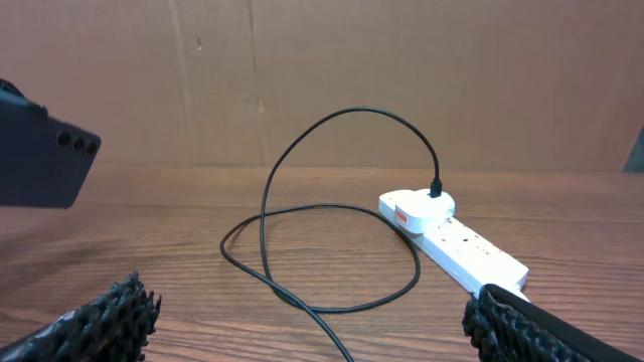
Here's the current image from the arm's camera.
depth to point x=388, y=118 (inches): 23.0
point x=215, y=324 range from camera (inches): 12.1
nearer to lens (point x=446, y=330 / point x=95, y=253): point x=446, y=330
true distance point x=405, y=268 to point x=215, y=324 (inches): 8.2
point x=459, y=17 depth (from camera) (inches): 19.9
point x=405, y=268 depth value (inches): 14.5
point x=276, y=75 camera range (inches): 22.7
